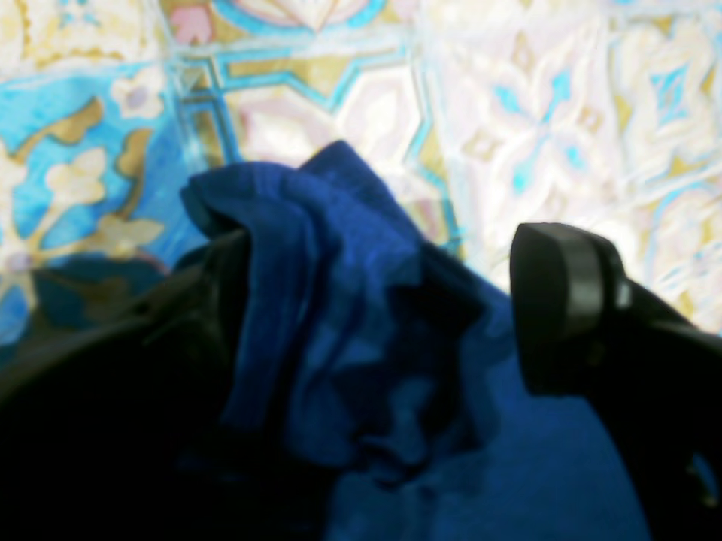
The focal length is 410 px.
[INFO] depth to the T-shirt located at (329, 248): 0.120 meters.
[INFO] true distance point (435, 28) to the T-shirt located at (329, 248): 0.096 meters.
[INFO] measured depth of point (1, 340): 0.110 meters.
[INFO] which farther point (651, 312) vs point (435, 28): Point (435, 28).
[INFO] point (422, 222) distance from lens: 0.146 meters.
